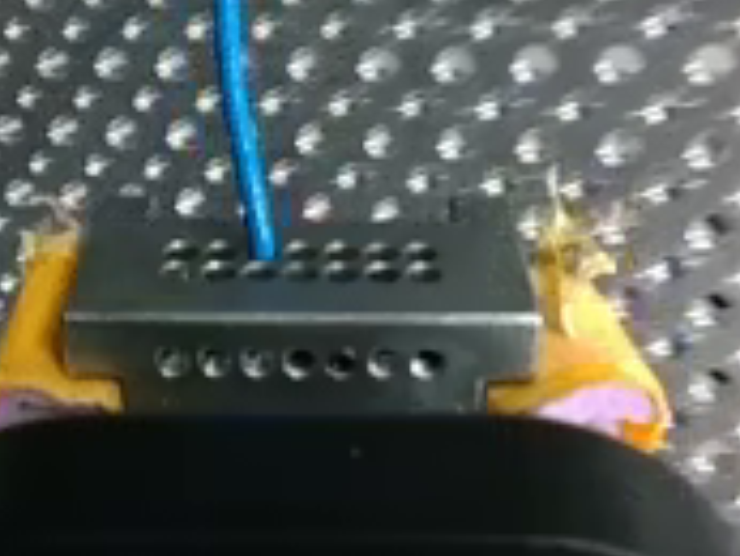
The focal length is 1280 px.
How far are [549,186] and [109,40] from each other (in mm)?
130

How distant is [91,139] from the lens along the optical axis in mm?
368

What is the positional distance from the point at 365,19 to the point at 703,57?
83mm

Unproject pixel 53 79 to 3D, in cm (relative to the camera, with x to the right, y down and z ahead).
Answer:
(-9.1, -5.7, 36.5)

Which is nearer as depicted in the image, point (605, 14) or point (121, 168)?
point (605, 14)

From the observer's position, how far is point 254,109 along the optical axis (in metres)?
0.34

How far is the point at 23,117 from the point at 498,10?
14.9 centimetres

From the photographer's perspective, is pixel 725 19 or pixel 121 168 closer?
pixel 725 19

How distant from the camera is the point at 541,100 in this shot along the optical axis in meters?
0.31

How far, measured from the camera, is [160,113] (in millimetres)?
356

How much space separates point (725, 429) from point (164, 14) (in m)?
0.18

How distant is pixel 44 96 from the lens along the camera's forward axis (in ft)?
1.21

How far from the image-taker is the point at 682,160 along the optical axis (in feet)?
1.00

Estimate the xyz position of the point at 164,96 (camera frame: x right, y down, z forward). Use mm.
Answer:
(-57, -51, 353)

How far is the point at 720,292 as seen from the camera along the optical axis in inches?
12.25

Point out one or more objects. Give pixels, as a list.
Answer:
- dark connector [293, 310]

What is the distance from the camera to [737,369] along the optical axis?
316 millimetres
